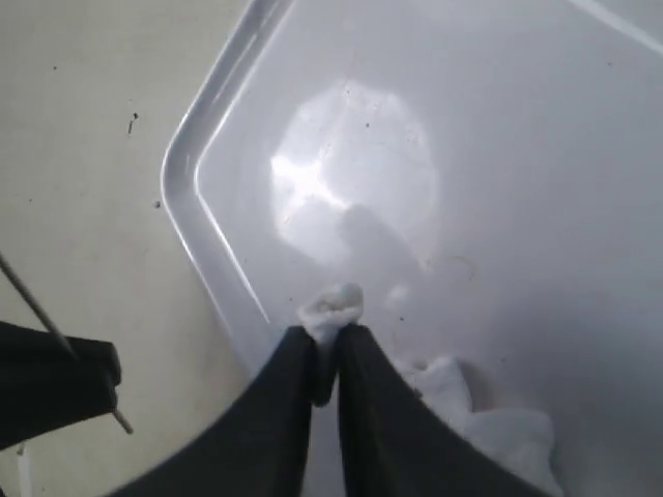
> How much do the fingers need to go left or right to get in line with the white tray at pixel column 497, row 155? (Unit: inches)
Should be 2.1 inches to the right.
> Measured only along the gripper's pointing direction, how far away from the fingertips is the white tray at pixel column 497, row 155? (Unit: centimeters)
About 5.4 centimeters, forward only.
